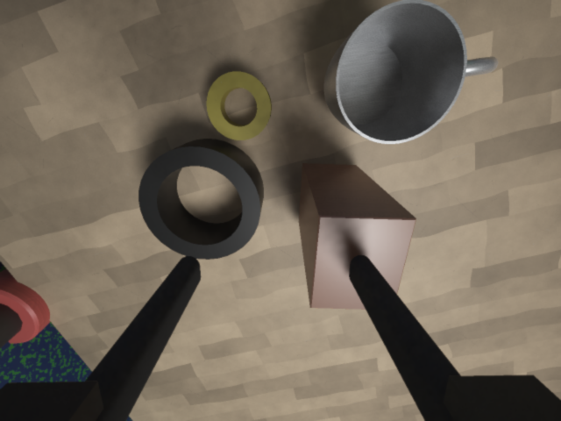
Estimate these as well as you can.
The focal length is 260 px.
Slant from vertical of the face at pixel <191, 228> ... 0°
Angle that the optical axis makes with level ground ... 67°
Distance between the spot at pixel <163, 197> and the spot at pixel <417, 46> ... 24.3 centimeters
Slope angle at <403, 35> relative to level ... 86°
